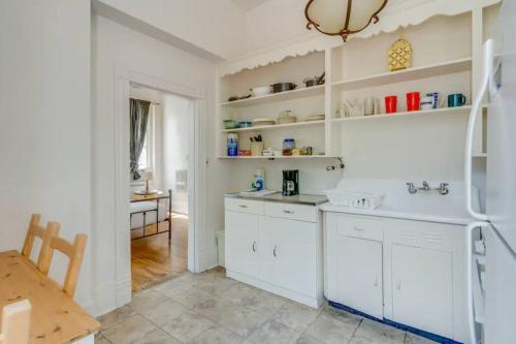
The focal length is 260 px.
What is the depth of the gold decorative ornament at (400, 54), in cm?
218.6
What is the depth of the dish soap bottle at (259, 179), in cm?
303.9
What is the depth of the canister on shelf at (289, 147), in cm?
274.2
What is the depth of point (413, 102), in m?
2.055
